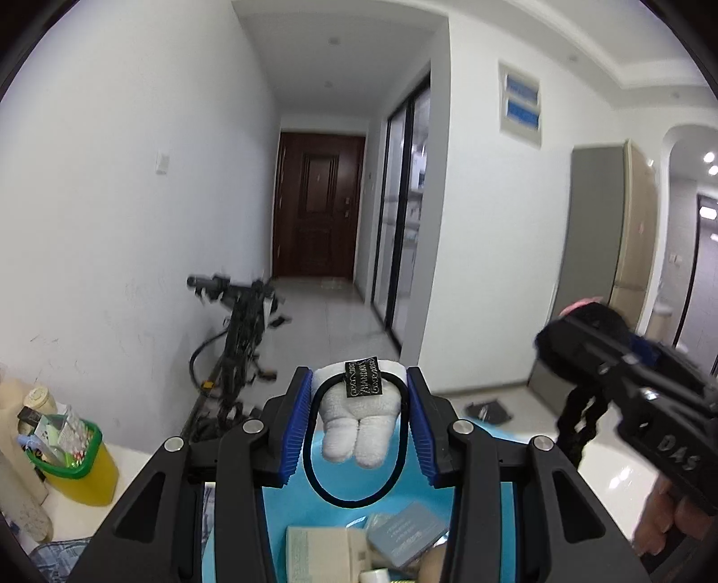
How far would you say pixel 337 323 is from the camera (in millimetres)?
2707

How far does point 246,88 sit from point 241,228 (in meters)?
1.211

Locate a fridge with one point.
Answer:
(604,256)

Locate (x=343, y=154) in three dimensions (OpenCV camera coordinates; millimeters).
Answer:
(-204, -2087, 3485)

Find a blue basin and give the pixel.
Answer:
(505,489)

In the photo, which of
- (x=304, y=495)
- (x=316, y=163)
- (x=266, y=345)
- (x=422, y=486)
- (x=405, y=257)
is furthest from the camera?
(x=316, y=163)

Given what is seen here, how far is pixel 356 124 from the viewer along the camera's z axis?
10.896 ft

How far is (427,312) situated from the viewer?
1448 mm

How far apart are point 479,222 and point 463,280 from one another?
32.5 centimetres

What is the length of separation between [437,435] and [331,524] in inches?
9.23

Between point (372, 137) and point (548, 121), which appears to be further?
point (372, 137)

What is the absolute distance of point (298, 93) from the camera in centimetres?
244.0

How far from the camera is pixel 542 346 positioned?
0.125 meters

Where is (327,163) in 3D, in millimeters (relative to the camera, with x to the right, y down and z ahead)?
(-436, -1957, 3499)

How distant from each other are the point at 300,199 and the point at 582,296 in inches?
138.19

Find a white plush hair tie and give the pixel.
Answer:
[355,431]

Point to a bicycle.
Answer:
[238, 341]

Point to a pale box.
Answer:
(317, 547)

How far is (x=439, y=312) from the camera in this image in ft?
4.769

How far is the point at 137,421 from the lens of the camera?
0.694 meters

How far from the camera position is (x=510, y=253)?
1.385 metres

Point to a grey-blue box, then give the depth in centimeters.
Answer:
(406, 534), 18.3 centimeters

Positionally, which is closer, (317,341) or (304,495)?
(304,495)
